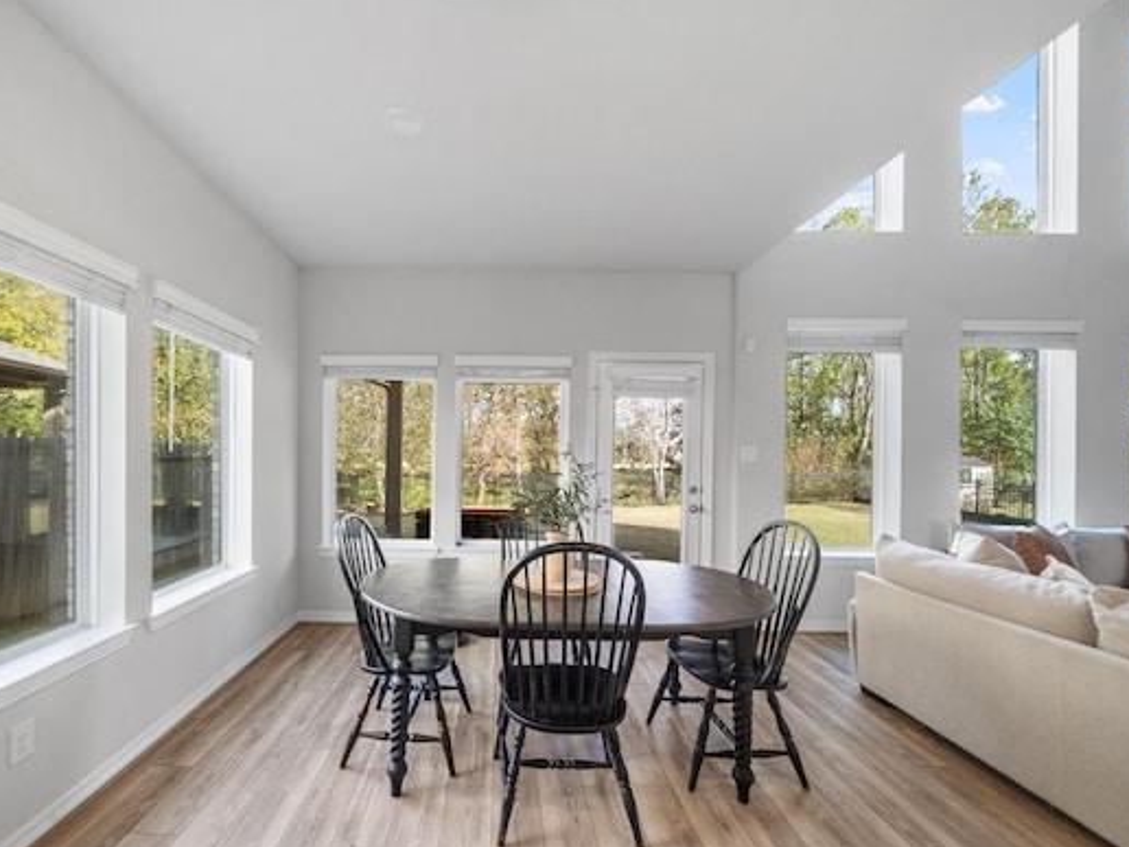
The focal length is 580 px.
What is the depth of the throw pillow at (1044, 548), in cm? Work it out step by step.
Endpoints: (1012, 535), (1073, 565)
Physical span: about 41.4 cm
Span in the image = sqrt((1073 - 1012)^2 + (565 - 535)^2) = 68 px
Depth = focal length * physical span / span in the image = 580 * 41.4 / 68 = 353.1 cm
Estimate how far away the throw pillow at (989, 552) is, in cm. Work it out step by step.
Endpoints: (949, 550), (1029, 569)
Physical span: about 39.5 cm
Span in the image = sqrt((1029 - 949)^2 + (569 - 550)^2) = 82 px
Depth = focal length * physical span / span in the image = 580 * 39.5 / 82 = 279.4 cm
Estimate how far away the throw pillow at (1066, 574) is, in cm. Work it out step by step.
Endpoints: (1044, 566), (1094, 587)
Physical span: about 23.4 cm
Span in the image = sqrt((1094 - 1044)^2 + (587 - 566)^2) = 54 px
Depth = focal length * physical span / span in the image = 580 * 23.4 / 54 = 251.3 cm
